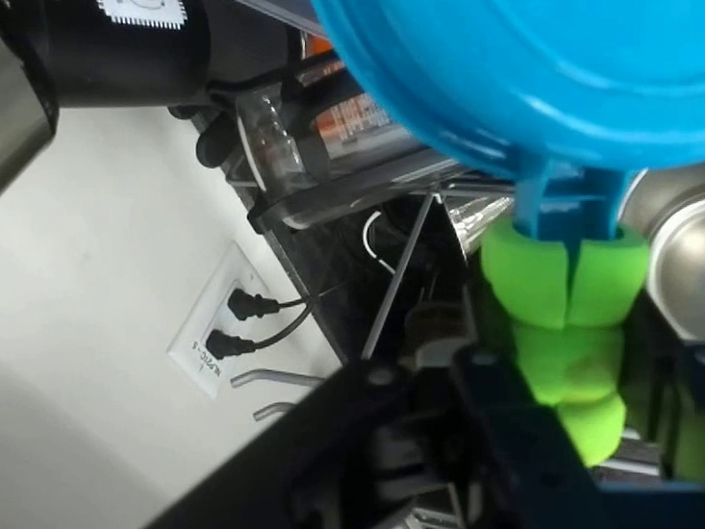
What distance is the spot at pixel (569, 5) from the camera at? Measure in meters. Depth: 0.104 meters.
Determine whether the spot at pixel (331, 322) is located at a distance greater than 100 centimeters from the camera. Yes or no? no
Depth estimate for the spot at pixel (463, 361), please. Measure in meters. About 0.125 meters from the camera.
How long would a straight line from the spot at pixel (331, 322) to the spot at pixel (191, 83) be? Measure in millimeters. Straight line: 422 millimeters.
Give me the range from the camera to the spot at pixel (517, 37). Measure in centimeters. That's 10.5 centimeters.
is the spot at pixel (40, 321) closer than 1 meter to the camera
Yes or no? yes
